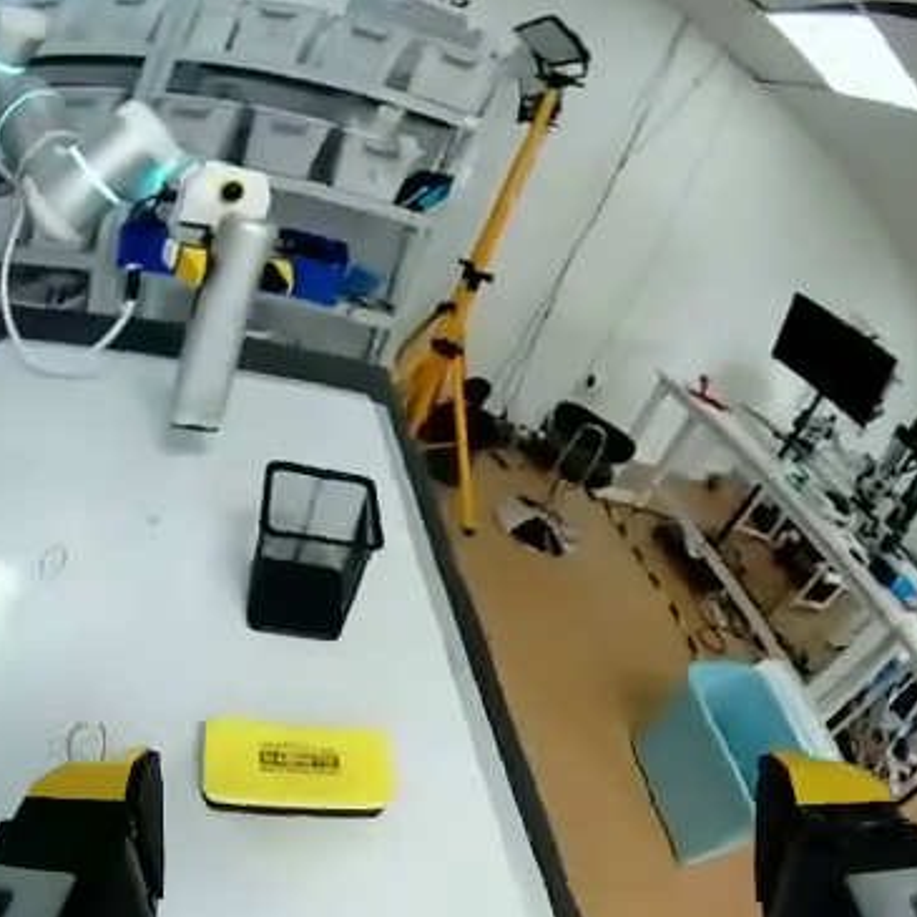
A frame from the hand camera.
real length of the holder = 12 centimetres
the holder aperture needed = 7 centimetres
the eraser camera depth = 26 centimetres
